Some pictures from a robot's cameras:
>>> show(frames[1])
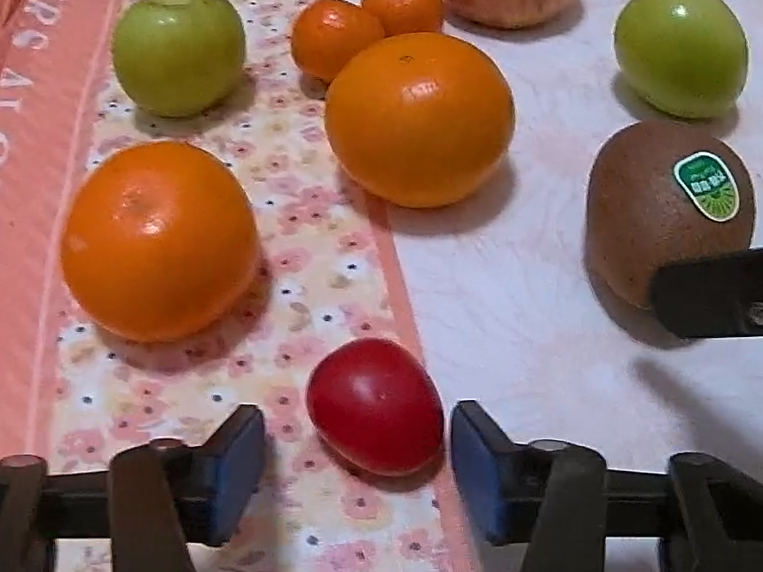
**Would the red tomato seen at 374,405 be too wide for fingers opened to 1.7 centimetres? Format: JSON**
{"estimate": true}

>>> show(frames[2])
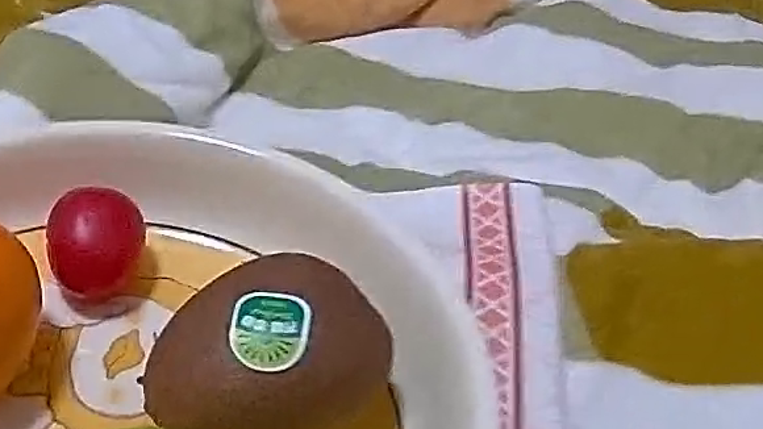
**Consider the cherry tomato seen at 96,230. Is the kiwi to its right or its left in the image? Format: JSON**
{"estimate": "right"}

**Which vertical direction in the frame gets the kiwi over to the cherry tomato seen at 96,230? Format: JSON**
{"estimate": "up"}

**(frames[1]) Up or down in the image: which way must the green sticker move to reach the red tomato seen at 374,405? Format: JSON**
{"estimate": "down"}

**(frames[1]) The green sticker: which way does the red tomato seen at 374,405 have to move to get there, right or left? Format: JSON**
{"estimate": "right"}

